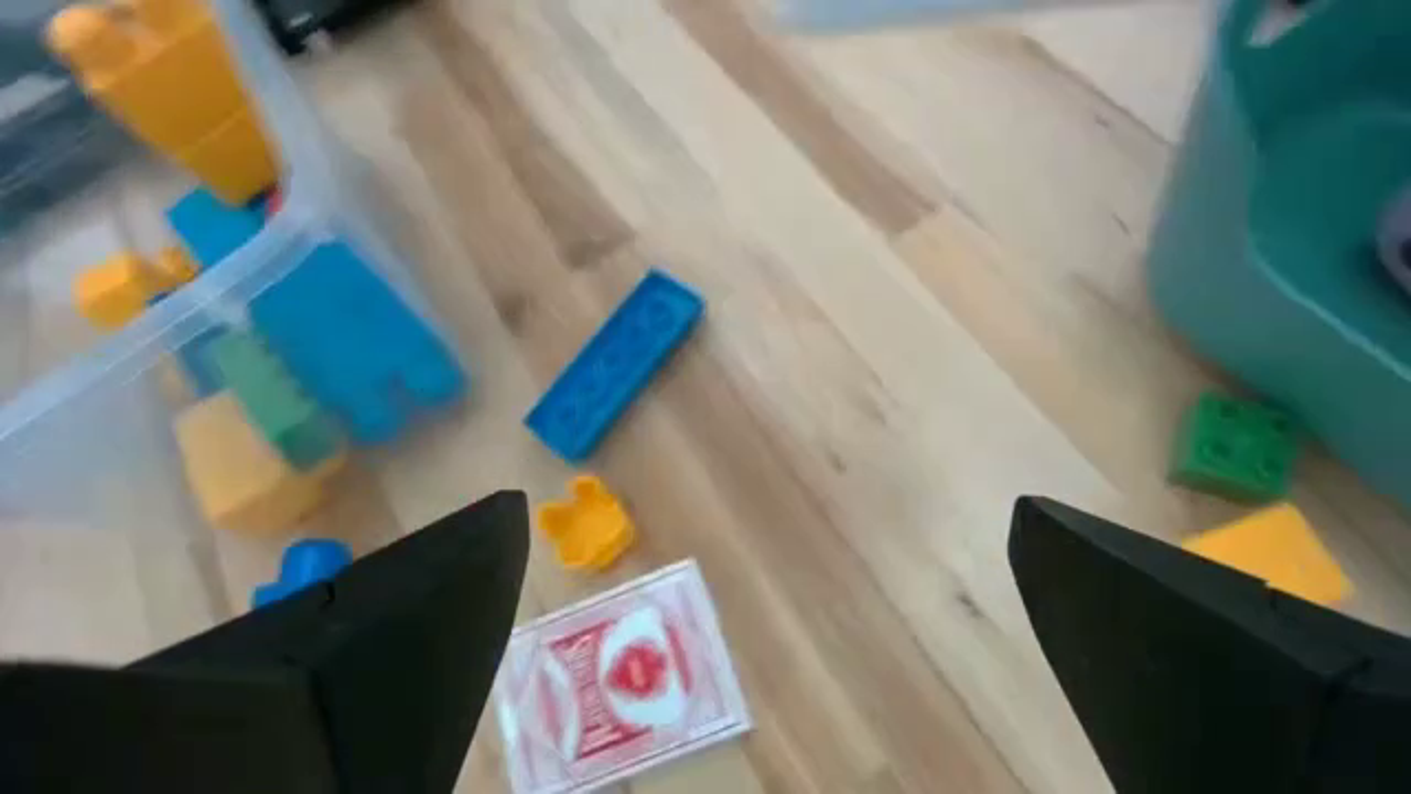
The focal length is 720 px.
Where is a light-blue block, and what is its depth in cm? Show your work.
Location: (369, 360)
Opposite edges: (306, 390), (406, 307)
Span in the image = √((406 − 306)² + (390 − 307)²) = 130 px
Physical span ≈ 5.7 cm
Distance from the camera = focal length × physical span ÷ span in the image = 720 × 5.7 ÷ 130 = 31.6 cm
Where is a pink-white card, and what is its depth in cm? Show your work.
Location: (620, 695)
Opposite edges: (502, 728), (722, 643)
Span in the image = √((722 − 502)² + (728 − 643)²) = 236 px
Physical span ≈ 9.0 cm
Distance from the camera = focal length × physical span ÷ span in the image = 720 × 9.0 ÷ 236 = 27.5 cm
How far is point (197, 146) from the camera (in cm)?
35.6
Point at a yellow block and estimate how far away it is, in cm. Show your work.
Location: (256, 497)
Opposite edges: (176, 433), (313, 508)
Span in the image = √((313 − 176)² + (508 − 433)²) = 156 px
Physical span ≈ 7.0 cm
Distance from the camera = focal length × physical span ÷ span in the image = 720 × 7.0 ÷ 156 = 32.3 cm
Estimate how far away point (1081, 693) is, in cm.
9.0
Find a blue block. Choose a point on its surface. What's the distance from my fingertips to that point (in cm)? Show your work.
Where the fingertips would meet: pixel (775, 522), depth ≈ 10.9 cm
Blue block: pixel (644, 331), depth ≈ 33.5 cm
Ahead = object depth − fingertip depth = 33.5 − 10.9 = 22.6 cm
Right of the fingertips ≈ -3.9 cm
Down from the fingertips ≈ -5.0 cm
Total distance = √(ahead² + right² + down²) = √(22.6² + (-3.9)² + (-5.0)²) = 23.5 cm
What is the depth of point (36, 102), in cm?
46.1
